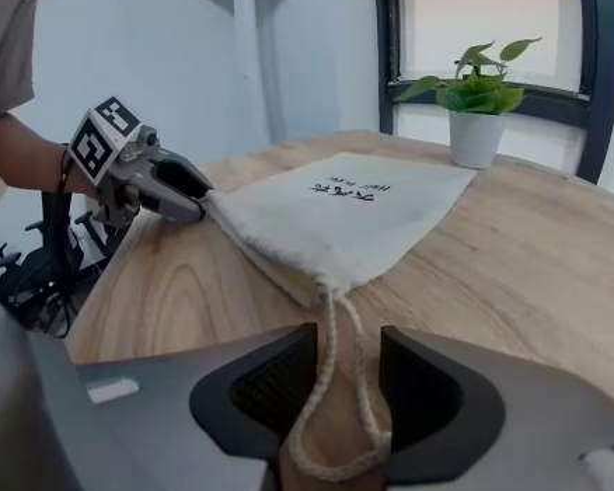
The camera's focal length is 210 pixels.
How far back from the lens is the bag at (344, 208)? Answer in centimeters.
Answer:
22.3 cm
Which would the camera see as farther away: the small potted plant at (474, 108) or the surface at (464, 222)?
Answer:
the small potted plant at (474, 108)
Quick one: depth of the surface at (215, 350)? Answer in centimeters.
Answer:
8.4 cm
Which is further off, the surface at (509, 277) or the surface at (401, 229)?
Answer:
the surface at (401, 229)
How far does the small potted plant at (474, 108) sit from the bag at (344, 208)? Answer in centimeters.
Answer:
26.8 cm
